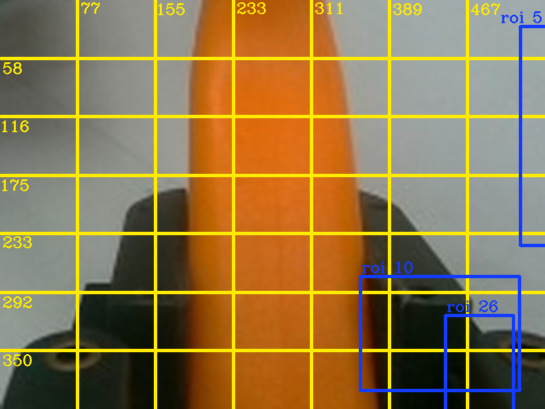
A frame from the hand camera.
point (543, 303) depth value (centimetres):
21.2
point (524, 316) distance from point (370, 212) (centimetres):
12.7
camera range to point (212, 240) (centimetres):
8.7
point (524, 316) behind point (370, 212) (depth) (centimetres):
10.8
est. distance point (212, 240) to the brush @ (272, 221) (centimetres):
0.8
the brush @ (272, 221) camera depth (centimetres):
8.8
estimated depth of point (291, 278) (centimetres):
8.5
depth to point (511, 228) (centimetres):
23.1
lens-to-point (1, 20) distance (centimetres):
36.2
